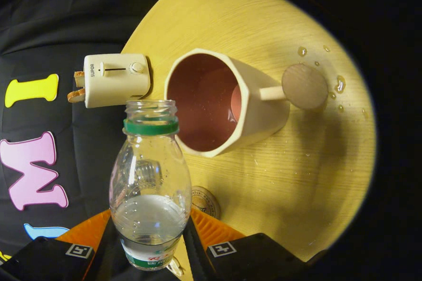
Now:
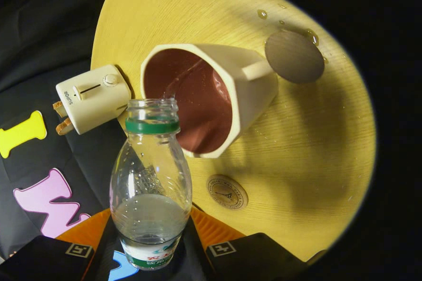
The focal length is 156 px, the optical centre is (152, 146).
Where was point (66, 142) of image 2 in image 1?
[71, 111]
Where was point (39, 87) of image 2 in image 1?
[68, 53]
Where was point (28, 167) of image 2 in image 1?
[25, 123]
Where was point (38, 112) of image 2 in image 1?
[56, 76]
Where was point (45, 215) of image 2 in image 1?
[20, 174]
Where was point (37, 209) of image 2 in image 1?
[15, 166]
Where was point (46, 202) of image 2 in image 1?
[27, 162]
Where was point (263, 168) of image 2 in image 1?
[244, 192]
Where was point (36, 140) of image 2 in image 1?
[43, 100]
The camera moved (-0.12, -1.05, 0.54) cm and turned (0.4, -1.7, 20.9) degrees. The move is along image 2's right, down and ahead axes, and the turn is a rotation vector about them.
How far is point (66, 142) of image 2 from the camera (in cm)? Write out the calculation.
Same point in image 1: (71, 111)
Lens distortion: too large to triangulate
Depth ≈ 59.8 cm
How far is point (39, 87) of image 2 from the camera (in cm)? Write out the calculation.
Same point in image 1: (68, 53)
Lens distortion: too large to triangulate
Depth ≈ 63.6 cm
